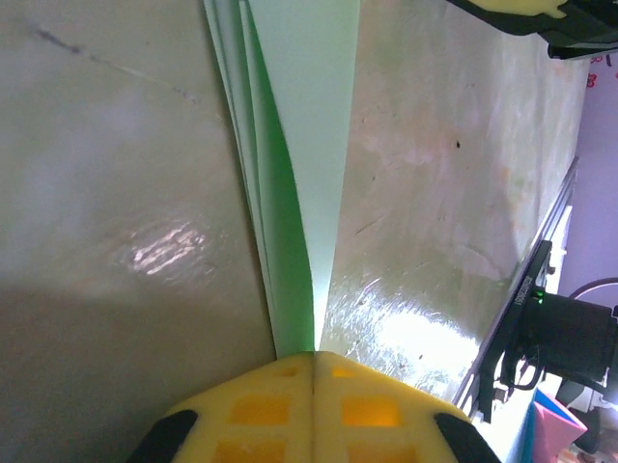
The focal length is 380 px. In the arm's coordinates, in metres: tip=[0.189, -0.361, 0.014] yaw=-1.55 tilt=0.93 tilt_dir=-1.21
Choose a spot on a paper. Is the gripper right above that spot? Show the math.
Paper: at (286, 53)
Spot straight below the gripper: (308, 347)
Gap right in the image ≈ -0.008 m
Gap up in the image ≈ 0.067 m
Image right, in the arm's axes = (cos(yaw), sin(yaw)) = (cos(-1.55), sin(-1.55)) = (0.021, -1.000)
Image up, in the arm's axes = (-sin(yaw), cos(yaw)) = (1.000, 0.021)
Move = gap right × image right + gap up × image up = -0.008 × (0.021, -1.000) + 0.067 × (1.000, 0.021) = (0.067, 0.009) m
New position = tip + move = (0.189, -0.361) + (0.067, 0.009) = (0.256, -0.352) m
Length of the move = √(0.067² + 0.009²) = 0.068 m
Lined up (within 0.02 m)? 0.068 ≥ 0.02, so no
